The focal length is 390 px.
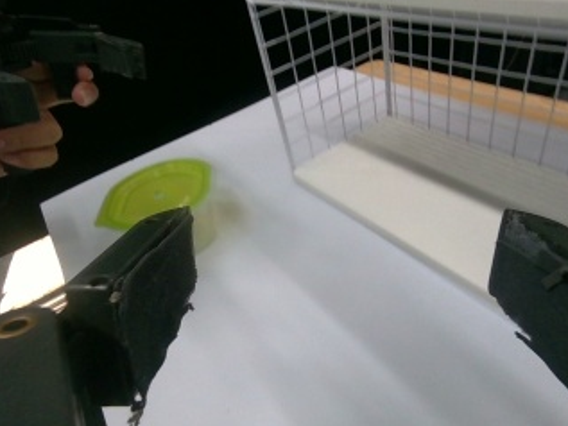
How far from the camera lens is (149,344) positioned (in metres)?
0.074

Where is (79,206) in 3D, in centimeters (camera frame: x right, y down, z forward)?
(-25.3, -0.8, 49.4)

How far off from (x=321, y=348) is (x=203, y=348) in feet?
0.296

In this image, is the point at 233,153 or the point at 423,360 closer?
the point at 423,360

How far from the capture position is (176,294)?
0.279 feet

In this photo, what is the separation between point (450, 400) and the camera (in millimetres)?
227

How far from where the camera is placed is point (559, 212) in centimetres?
29.9

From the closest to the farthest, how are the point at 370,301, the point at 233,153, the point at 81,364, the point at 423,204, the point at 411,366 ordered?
1. the point at 81,364
2. the point at 411,366
3. the point at 370,301
4. the point at 423,204
5. the point at 233,153

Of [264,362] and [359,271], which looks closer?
[264,362]

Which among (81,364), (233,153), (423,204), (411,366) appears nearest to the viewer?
(81,364)

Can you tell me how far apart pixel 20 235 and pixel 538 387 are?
1512 millimetres

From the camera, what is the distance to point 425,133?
1.409 feet

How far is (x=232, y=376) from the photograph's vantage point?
27.2 centimetres

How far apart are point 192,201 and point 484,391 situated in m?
0.259

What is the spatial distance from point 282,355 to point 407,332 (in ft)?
0.295

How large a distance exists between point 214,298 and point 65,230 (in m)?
0.239

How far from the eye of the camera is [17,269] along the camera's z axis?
144.5cm

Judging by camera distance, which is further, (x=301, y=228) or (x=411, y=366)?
(x=301, y=228)

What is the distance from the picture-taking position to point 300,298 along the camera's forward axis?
31.1 cm

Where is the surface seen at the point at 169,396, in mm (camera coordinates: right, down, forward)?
(-79, 127, 272)

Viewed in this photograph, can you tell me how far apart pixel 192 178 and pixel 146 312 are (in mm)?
314

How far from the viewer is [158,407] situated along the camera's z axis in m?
0.267

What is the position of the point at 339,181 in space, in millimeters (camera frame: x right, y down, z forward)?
(57, -32, 396)
